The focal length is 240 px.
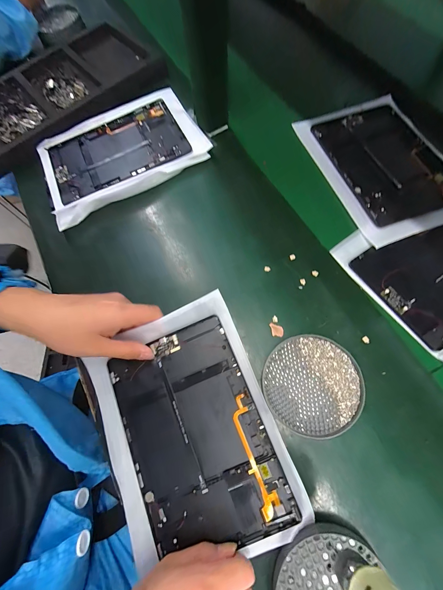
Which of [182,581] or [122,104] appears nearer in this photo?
[182,581]

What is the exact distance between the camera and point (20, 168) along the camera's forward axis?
0.51m

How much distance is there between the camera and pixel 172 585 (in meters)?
0.20

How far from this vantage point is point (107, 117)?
1.595ft

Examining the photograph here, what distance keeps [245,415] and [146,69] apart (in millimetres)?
625

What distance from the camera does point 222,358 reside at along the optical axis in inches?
11.66

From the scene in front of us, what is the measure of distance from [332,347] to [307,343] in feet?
0.10

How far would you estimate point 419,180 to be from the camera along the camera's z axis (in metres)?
0.39

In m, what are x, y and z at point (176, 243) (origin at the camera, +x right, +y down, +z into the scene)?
(-0.071, -0.079, 0.386)

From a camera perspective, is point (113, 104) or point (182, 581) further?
point (113, 104)

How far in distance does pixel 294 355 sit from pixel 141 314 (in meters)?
0.20

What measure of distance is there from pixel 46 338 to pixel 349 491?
372 mm

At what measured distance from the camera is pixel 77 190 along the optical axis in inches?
17.62

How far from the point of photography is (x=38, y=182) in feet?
1.76

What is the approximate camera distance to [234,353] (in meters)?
0.30

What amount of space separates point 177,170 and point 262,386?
14.58 inches

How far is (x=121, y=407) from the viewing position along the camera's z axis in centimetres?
29.3

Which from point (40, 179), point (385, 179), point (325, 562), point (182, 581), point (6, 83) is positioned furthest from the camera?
point (6, 83)

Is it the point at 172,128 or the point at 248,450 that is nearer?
the point at 248,450

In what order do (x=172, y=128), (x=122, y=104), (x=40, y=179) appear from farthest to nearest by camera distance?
(x=40, y=179), (x=122, y=104), (x=172, y=128)

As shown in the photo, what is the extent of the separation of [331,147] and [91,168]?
425 mm

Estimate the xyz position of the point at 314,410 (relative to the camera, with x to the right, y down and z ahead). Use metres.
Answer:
(0.109, 0.137, 0.279)

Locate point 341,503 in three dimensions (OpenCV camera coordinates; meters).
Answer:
(0.130, 0.229, 0.254)
